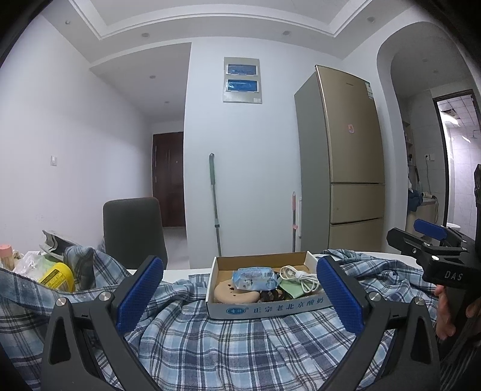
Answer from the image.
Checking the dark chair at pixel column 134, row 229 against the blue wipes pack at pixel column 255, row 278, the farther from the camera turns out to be the dark chair.
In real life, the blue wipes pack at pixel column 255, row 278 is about eight centimetres long.
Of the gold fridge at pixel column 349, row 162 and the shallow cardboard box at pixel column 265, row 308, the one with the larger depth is the gold fridge.
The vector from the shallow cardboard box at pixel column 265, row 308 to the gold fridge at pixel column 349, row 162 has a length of one hundred nine centimetres.
